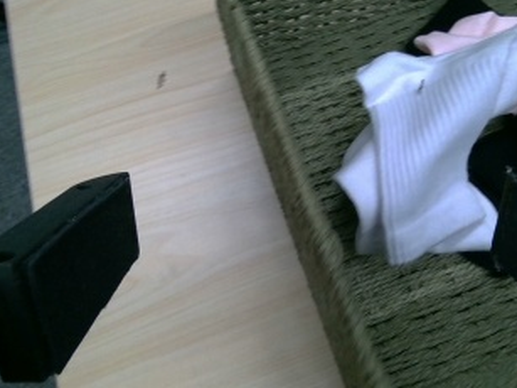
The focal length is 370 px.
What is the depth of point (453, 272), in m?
0.227
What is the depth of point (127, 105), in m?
0.281
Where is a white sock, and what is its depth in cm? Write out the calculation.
Location: (435, 97)
Edge pixels: (394, 263), (454, 52)
Apparent size = sqrt((454 - 394)^2 + (263 - 52)^2) = 219 px
Actual size: about 12.3 cm
Depth = focal length * actual size / apparent size = 370 * 12.3 / 219 = 20.8 cm
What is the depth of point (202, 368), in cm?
21.9
